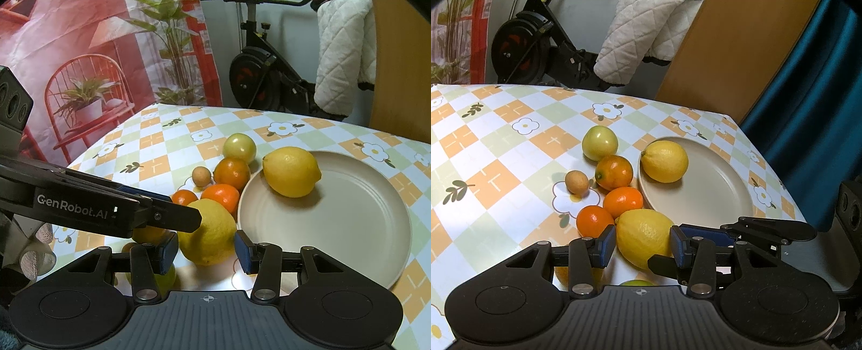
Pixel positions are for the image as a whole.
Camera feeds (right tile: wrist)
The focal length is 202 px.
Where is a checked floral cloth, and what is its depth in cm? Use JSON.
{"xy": [498, 172], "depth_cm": 19.7}
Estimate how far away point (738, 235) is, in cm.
16.8
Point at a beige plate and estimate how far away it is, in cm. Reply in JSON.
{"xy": [713, 194], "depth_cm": 29.9}
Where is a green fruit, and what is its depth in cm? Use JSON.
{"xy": [600, 142], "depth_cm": 23.8}
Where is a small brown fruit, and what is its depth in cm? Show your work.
Pixel: (576, 182)
Opposite edges: (573, 193), (580, 171)
Size in the image = √((580 - 573)² + (193 - 171)²) = 23 px
Actual size ≈ 2.6 cm
Depth = focal length × actual size / size in the image = 202 × 2.6 / 23 = 22.8 cm
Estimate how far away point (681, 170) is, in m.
0.250
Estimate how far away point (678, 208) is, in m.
0.258
